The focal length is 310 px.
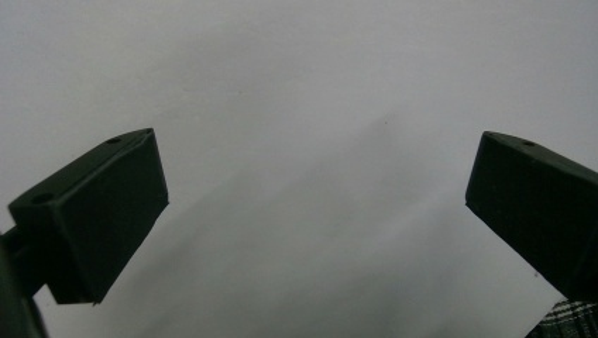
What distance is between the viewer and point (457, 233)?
0.423ft

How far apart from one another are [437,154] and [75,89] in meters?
0.163

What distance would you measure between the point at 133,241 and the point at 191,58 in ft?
0.317

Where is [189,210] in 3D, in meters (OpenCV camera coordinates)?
(-0.044, 0.017, 0.124)

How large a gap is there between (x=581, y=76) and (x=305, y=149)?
0.145 meters

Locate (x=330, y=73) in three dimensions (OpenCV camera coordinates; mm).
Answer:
(15, -45, 143)

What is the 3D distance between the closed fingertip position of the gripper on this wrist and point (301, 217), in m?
0.031

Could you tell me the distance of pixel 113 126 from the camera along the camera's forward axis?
0.130 metres

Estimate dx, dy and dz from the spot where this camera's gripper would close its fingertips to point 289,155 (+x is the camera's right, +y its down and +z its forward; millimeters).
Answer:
(-9, -1, 24)

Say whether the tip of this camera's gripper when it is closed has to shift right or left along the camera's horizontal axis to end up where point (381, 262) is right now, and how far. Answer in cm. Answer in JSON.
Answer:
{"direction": "right", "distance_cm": 2.9}

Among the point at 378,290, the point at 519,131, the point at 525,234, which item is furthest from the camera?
the point at 519,131

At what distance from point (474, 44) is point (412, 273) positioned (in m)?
0.117

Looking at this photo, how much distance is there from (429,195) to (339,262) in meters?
0.049

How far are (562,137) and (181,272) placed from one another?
180 mm

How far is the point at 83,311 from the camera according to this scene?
0.370 ft

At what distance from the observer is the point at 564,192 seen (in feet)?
0.199

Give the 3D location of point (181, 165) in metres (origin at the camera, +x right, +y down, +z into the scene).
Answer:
(-0.049, -0.002, 0.128)

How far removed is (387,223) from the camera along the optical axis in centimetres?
12.8

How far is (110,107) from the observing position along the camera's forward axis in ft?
0.433

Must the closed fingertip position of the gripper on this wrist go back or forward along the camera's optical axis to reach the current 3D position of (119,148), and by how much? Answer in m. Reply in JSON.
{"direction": "back", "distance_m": 0.036}

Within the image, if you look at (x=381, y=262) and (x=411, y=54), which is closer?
(x=381, y=262)

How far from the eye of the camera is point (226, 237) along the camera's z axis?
0.122m

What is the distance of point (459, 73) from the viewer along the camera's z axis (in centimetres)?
14.8

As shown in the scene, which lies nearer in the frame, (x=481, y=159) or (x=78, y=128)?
(x=481, y=159)

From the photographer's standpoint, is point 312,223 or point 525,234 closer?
point 525,234

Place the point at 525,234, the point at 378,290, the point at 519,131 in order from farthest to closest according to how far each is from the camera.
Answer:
the point at 519,131, the point at 378,290, the point at 525,234

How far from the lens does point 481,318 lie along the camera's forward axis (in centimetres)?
12.1
